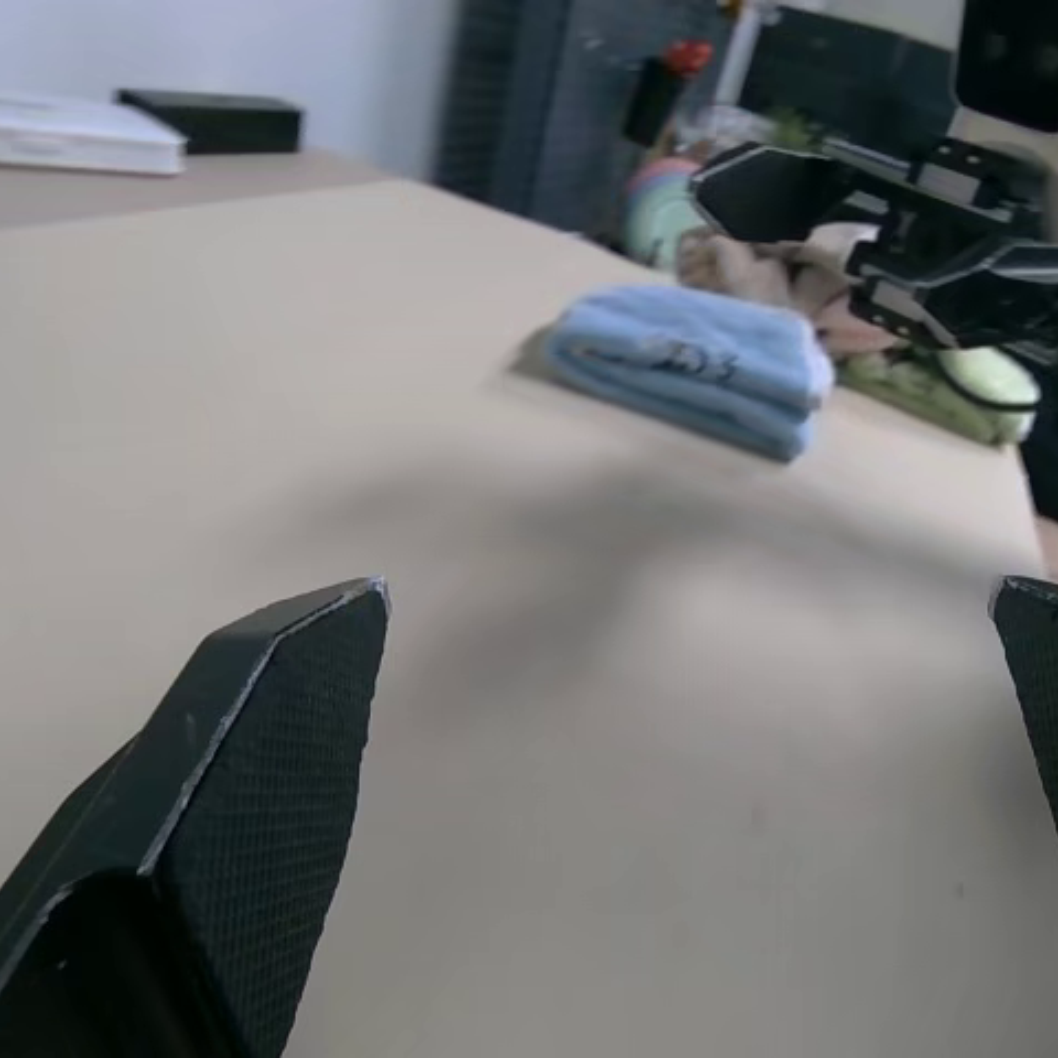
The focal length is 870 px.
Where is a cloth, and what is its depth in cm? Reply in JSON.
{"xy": [730, 369], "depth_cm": 48.0}
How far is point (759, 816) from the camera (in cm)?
24.7
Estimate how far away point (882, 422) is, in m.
0.614
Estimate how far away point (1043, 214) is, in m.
0.270
